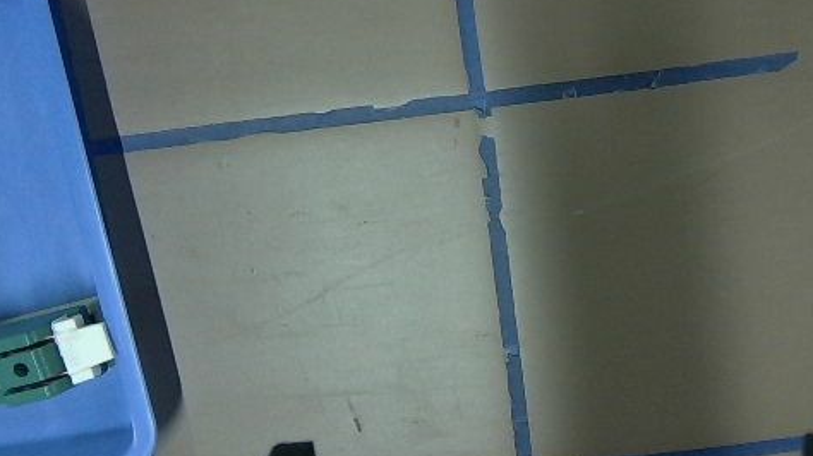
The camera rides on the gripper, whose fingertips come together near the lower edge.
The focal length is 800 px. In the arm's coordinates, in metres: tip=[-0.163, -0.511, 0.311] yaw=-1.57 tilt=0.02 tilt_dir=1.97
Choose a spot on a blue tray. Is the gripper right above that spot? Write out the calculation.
Blue tray: pixel (12, 156)
Going straight down, the gripper lands at: (525, 201)
Error right in the picture ≈ -0.308 m
Error up in the picture ≈ 0.032 m
Picture right, in the arm's axes = (cos(yaw), sin(yaw)) = (cos(-1.57), sin(-1.57)) = (0.001, -1.000)
Picture up, in the arm's axes = (-sin(yaw), cos(yaw)) = (1.000, 0.001)
Move = error right × picture right + error up × picture up = -0.308 × (0.001, -1.000) + 0.032 × (1.000, 0.001) = (0.032, 0.308) m
New position = tip + move = (-0.163, -0.511) + (0.032, 0.308) = (-0.131, -0.203) m
Distance to move = √(0.032² + 0.308²) = 0.310 m
Lined up (within 0.02 m)? 0.310 ≥ 0.02, so no
